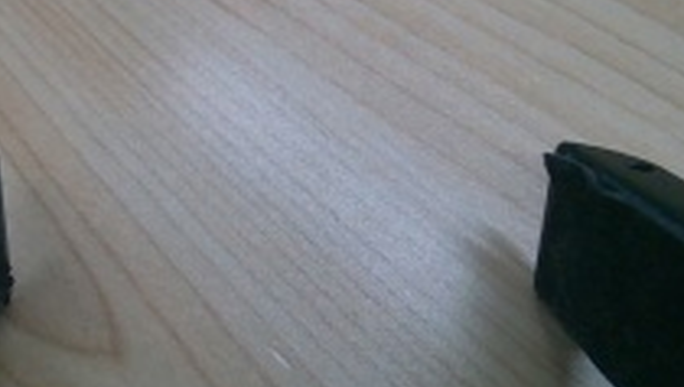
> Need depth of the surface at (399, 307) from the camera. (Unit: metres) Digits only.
0.107
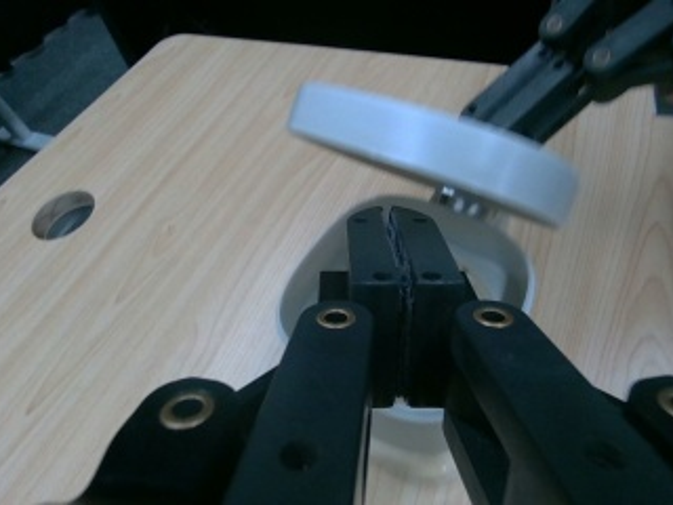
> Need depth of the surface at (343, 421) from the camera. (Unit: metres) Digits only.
0.056
